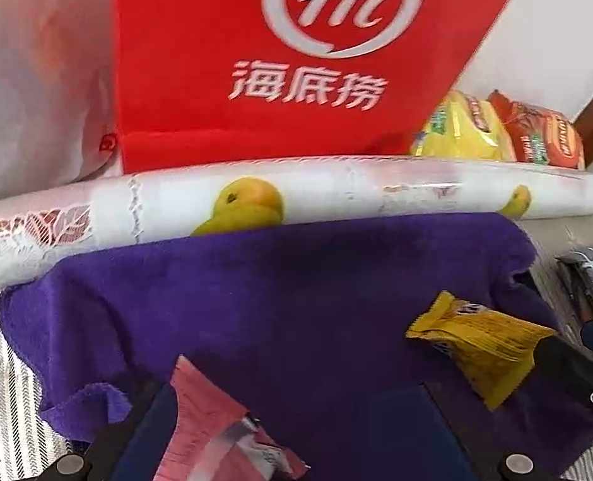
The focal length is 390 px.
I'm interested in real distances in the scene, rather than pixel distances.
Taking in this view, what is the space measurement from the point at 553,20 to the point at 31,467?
64.6 centimetres

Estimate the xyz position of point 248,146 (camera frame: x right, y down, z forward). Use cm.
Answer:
(-3.2, -6.3, 25.1)

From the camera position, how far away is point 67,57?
0.18m

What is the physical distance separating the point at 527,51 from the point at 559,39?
0.07m

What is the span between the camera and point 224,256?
0.695ft

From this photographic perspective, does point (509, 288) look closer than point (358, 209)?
No

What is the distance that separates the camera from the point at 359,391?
21.3 centimetres

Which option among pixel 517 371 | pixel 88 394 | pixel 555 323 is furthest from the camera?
pixel 555 323

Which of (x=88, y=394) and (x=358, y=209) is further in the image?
(x=358, y=209)

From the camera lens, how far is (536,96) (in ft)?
1.54

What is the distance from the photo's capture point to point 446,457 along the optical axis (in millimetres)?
75

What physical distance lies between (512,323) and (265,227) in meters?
0.16

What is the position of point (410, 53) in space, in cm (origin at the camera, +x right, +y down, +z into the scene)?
(7.0, -11.7, 21.4)

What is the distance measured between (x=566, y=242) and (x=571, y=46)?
282 mm

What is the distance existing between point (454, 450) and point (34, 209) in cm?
20.2

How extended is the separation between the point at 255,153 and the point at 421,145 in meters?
0.15

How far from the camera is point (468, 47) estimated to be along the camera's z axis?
219 millimetres

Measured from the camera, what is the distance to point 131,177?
0.19m

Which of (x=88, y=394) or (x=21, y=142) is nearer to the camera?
(x=88, y=394)

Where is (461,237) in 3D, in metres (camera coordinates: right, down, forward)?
(0.126, -0.005, 0.279)

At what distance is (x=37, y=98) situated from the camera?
0.17 metres

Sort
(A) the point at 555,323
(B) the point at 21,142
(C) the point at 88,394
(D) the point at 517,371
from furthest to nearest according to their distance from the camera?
1. (A) the point at 555,323
2. (D) the point at 517,371
3. (B) the point at 21,142
4. (C) the point at 88,394

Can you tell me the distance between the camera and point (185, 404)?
0.16m
